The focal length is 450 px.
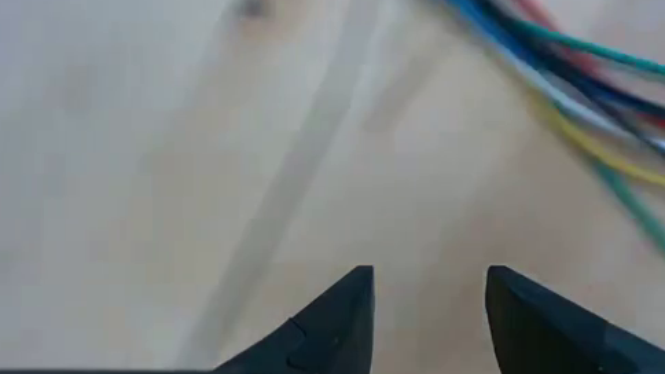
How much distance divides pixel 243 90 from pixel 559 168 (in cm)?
11.4

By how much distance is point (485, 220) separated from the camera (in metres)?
0.152

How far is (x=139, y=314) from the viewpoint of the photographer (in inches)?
6.26

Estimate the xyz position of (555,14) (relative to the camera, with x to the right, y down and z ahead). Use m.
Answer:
(0.079, -0.061, 0.153)

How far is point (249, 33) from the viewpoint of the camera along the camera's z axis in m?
0.161

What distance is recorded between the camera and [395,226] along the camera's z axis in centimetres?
15.4

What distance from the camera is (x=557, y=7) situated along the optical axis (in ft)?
0.501

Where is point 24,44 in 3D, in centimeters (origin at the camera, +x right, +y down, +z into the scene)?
(-10.6, -4.9, 16.6)

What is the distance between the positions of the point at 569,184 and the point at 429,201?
0.165ft

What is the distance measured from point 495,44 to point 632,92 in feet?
0.171

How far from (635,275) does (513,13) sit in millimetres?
103

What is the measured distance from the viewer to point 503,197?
0.497 feet

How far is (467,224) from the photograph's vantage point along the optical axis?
0.152 meters

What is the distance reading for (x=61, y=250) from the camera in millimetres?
162
